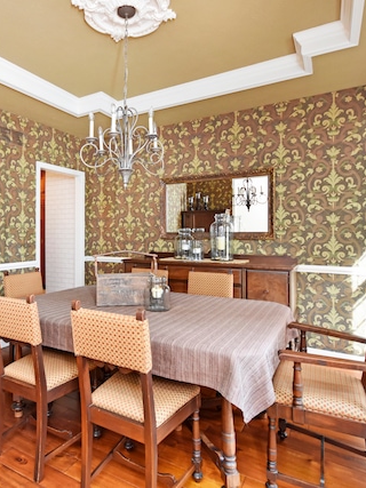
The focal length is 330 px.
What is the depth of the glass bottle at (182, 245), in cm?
387.3
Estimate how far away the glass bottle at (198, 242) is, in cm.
377.7
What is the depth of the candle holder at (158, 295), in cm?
218.6
